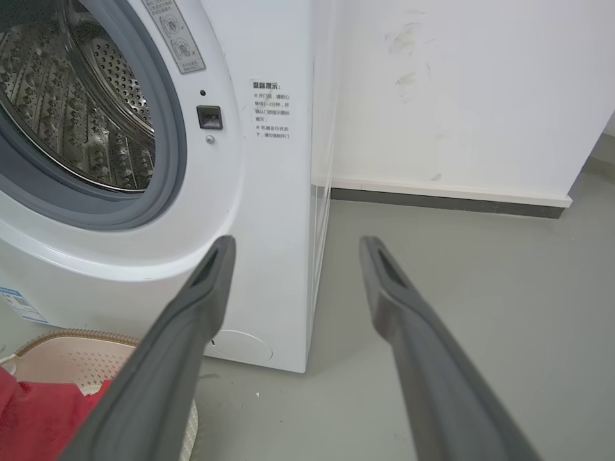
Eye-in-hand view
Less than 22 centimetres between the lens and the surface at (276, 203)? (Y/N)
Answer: N
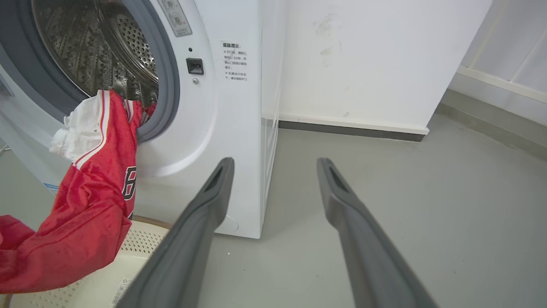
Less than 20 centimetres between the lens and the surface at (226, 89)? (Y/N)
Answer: N
